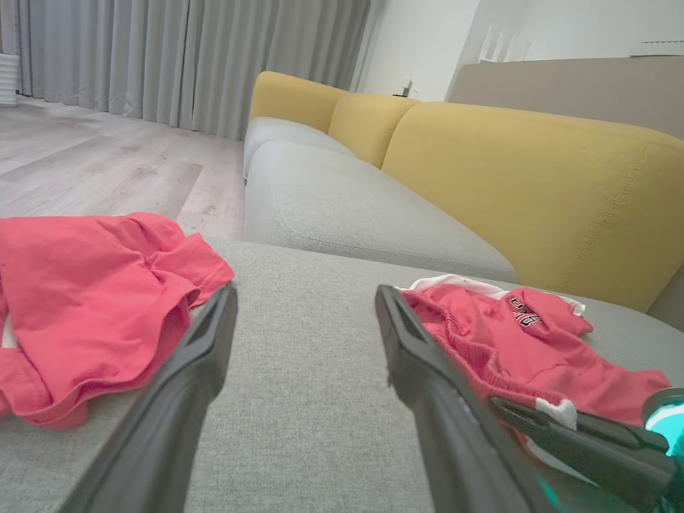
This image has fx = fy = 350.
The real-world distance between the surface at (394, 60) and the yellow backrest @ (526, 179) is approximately 212 cm.
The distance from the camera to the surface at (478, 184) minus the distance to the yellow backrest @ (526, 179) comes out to 15 cm.
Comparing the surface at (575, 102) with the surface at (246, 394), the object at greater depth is the surface at (575, 102).
